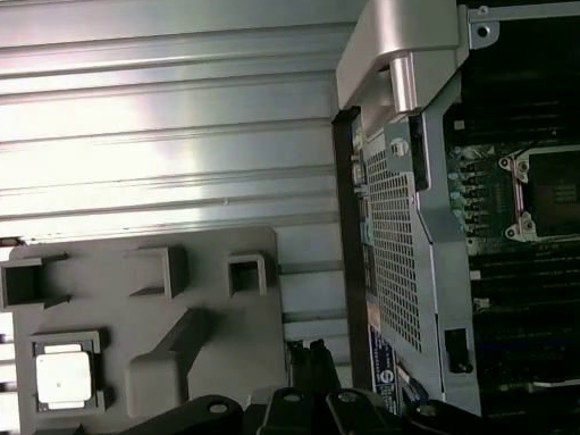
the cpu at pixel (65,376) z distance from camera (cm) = 34
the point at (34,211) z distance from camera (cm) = 36
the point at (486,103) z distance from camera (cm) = 36
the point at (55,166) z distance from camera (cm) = 36
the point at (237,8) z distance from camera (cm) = 37
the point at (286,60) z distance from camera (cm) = 37
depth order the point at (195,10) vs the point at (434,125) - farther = point at (195,10)
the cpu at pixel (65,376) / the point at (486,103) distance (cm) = 39
